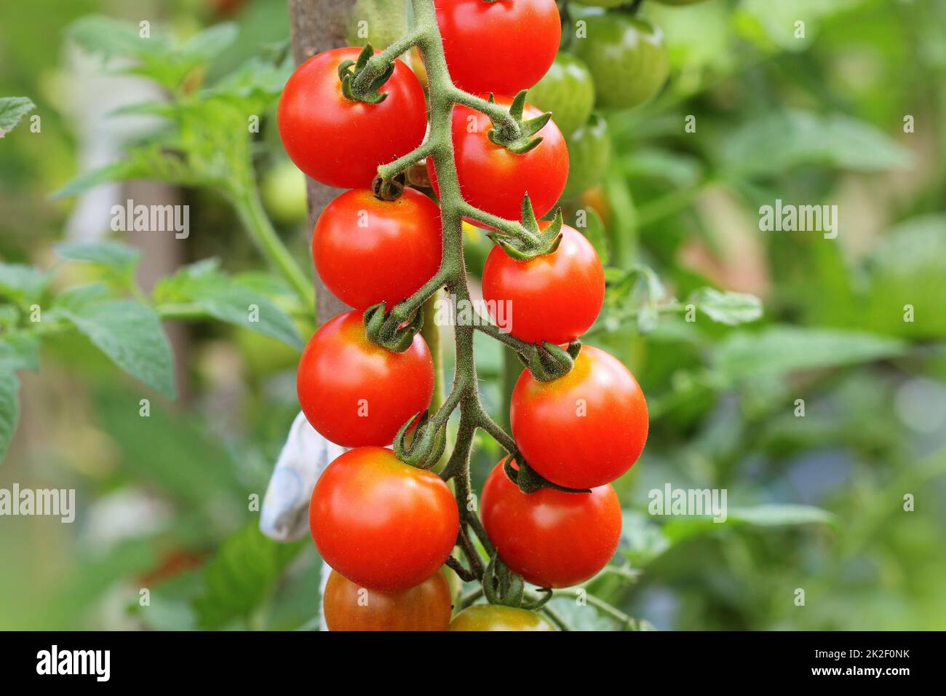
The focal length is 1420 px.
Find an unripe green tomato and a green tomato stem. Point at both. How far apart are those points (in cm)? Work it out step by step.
Unripe green tomato: at (498, 619), depth ≈ 29.6 cm
Green tomato stem: at (273, 243), depth ≈ 42.7 cm
Offset in the image plane ≈ 10.9 cm
Depth offset = 42.7 − 29.6 = 13.1 cm
Straight-line distance = √(offset in the image plane² + depth offset²) = √(10.9² + 13.1²) = 17.0 cm
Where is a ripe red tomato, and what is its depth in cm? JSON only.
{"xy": [348, 121], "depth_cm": 27.8}
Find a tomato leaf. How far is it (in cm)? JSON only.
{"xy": [809, 144], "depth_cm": 52.7}
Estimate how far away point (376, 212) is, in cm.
28.0
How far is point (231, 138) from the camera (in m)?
0.414
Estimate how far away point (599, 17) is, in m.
0.365
